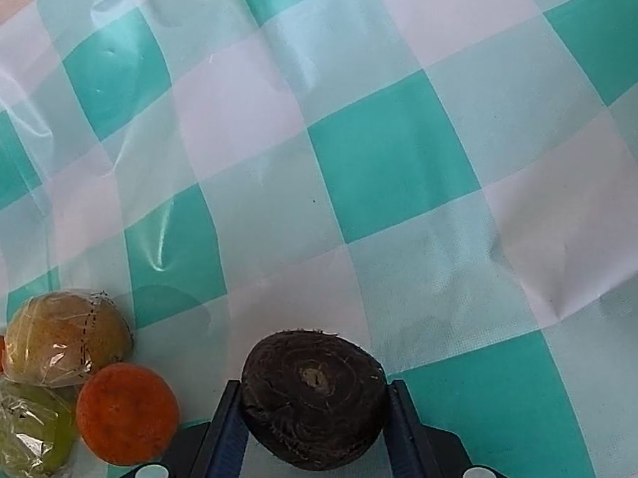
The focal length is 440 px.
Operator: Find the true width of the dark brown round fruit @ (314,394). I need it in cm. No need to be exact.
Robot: I'd estimate 4 centimeters.
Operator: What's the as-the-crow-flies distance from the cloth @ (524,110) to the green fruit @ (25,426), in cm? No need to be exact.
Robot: 24 centimeters
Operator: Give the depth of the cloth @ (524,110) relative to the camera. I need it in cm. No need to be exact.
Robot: It's roughly 14 centimeters from the lens.
